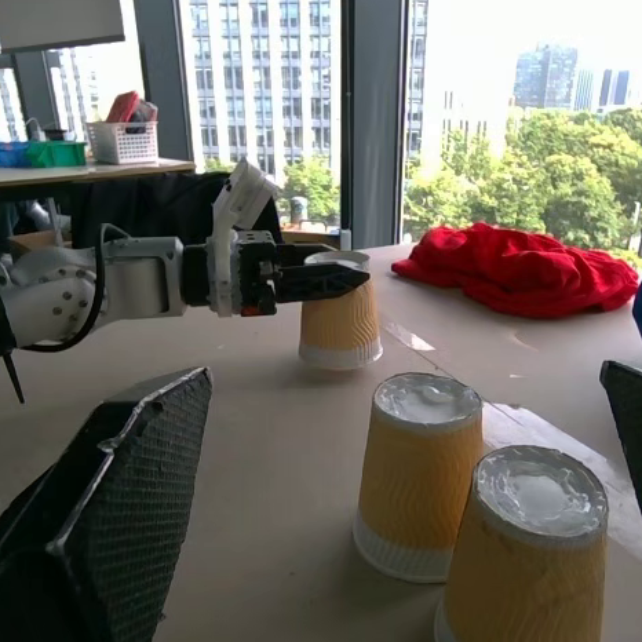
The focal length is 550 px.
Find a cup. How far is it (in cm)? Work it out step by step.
Pixel: (425, 426)
Opposite edges: (403, 579), (435, 374)
Size in the image = √((435 − 403)² + (579 − 374)²) = 207 px
Physical size ≈ 10.1 cm
Distance from the camera = focal length × physical size / size in the image = 550 × 10.1 / 207 = 26.8 cm
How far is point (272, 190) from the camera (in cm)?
39.4
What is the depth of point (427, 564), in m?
0.26
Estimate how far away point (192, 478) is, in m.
0.09
